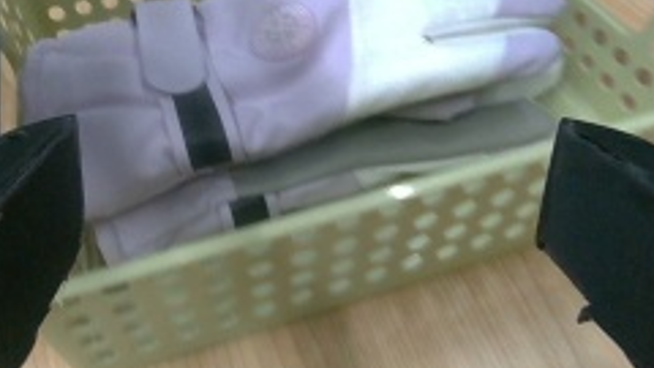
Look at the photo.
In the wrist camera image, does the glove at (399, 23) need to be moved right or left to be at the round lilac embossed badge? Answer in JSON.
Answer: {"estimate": "left"}
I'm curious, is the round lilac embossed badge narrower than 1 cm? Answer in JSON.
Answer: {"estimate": false}
